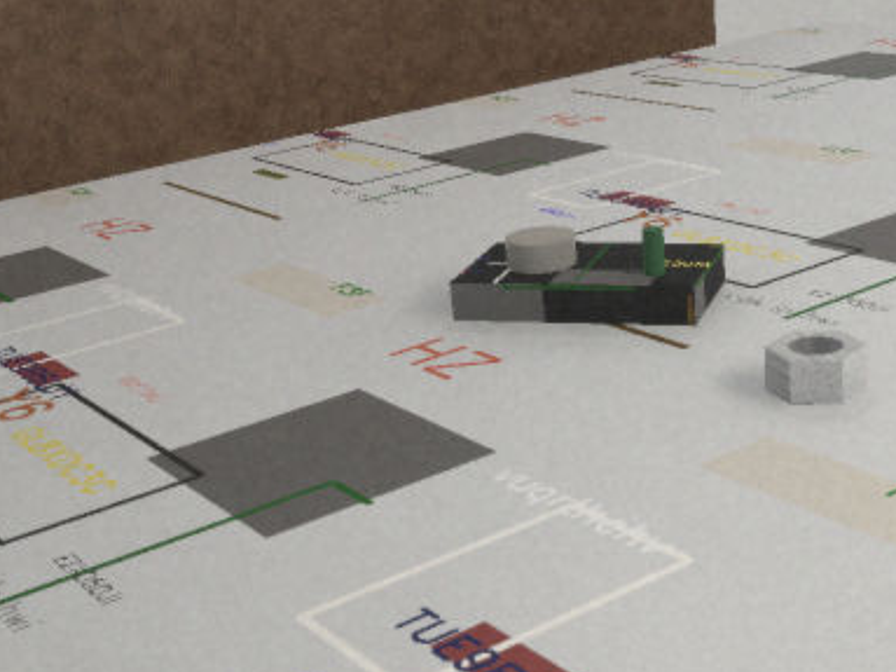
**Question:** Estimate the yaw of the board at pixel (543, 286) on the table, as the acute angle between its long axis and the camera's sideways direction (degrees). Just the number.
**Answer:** 21

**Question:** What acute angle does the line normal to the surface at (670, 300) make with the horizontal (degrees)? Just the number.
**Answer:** 0

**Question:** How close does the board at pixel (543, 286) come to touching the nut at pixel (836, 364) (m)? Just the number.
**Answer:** 0.057

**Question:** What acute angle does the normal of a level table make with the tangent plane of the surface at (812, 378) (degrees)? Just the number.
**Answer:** 0

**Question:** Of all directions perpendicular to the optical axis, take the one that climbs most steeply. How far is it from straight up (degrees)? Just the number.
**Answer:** 19

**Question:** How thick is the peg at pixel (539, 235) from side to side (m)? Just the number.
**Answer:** 0.025

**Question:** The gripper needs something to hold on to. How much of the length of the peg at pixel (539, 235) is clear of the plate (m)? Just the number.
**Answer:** 0.010

